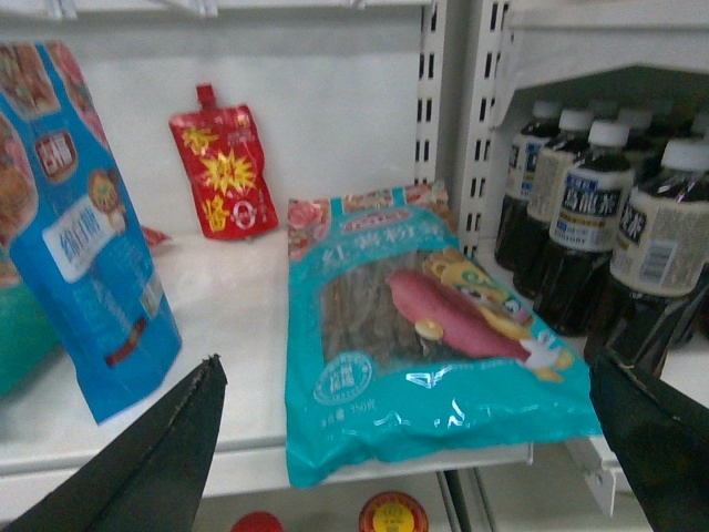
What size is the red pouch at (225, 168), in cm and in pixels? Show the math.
Actual size: about 17.1 cm
Endpoints: (200, 86), (247, 236)
Size in pixels = sqrt((247 - 200)^2 + (236 - 86)^2) = 157 px
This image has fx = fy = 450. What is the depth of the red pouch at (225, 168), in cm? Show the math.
Distance = focal length * actual size / size in pixels = 450 * 17.1 / 157 = 49.0 cm
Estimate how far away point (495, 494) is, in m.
0.580
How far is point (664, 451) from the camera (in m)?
0.079
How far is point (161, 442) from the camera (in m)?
0.072
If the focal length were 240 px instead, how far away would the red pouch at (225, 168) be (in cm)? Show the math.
Distance = focal length * actual size / size in pixels = 240 * 17.1 / 157 = 26.1 cm
